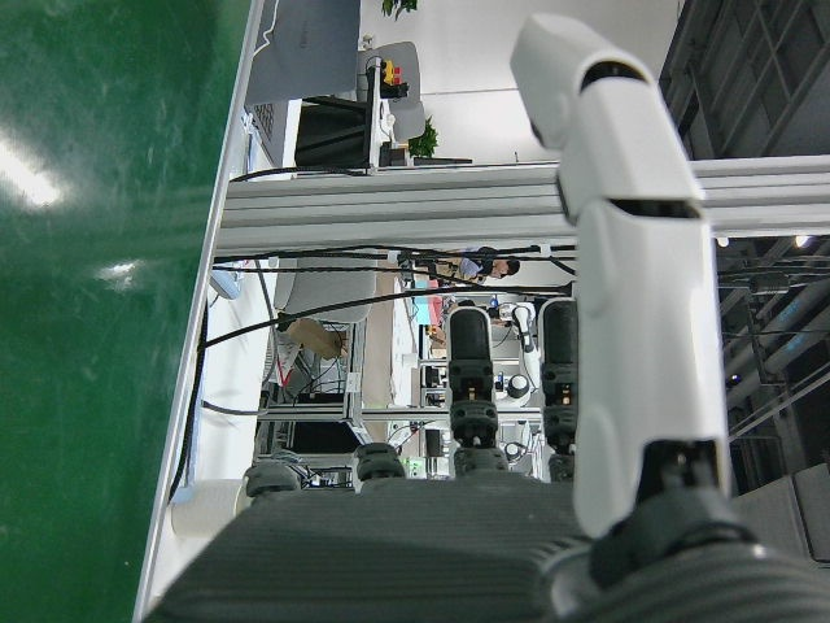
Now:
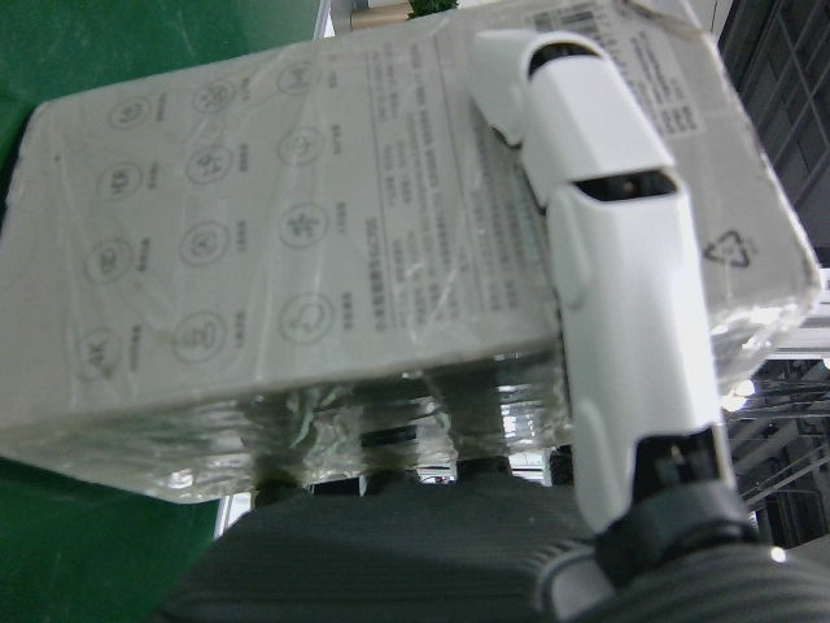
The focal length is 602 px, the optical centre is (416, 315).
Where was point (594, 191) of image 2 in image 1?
moved
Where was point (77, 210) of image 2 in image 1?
out of view
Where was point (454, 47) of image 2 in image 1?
out of view
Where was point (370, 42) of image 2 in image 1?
out of view
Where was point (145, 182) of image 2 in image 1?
out of view
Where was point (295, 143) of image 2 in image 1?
out of view
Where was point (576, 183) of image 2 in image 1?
moved
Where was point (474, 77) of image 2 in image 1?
out of view
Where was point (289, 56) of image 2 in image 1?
out of view
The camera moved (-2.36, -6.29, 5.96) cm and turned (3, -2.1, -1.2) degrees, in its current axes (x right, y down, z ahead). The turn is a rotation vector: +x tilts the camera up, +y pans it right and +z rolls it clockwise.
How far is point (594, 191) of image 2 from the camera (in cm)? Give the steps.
In image 1: it moved, so can't triangulate
Depth ≈ 8.2 cm
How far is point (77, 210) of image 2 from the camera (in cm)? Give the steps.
In image 1: out of view, so can't triangulate
Depth ≈ 11.4 cm
